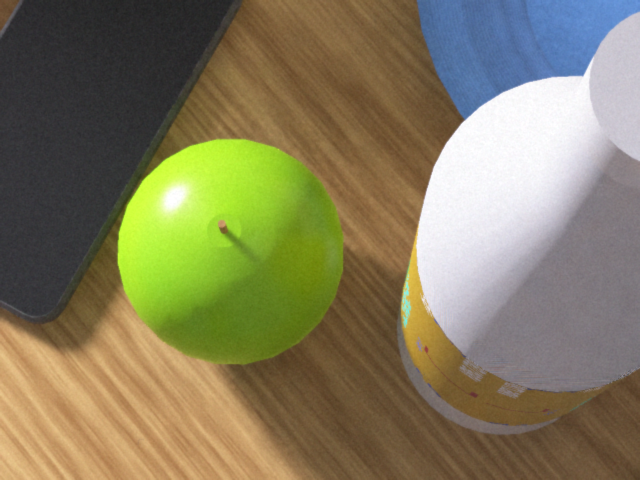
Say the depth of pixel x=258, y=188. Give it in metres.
0.510 meters
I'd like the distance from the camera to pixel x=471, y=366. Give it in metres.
0.425 meters
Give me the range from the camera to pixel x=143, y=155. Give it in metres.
0.575 meters
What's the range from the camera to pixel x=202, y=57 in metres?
0.583 meters
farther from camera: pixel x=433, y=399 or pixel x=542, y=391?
pixel x=433, y=399
